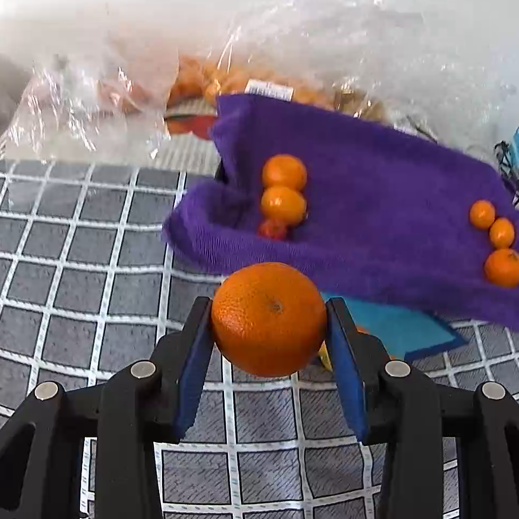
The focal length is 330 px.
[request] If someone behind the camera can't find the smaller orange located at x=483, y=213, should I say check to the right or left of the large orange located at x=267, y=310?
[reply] right
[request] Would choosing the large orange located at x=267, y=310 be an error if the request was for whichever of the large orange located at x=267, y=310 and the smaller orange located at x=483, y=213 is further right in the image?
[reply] yes
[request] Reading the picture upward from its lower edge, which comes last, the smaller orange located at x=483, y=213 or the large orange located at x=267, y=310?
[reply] the smaller orange
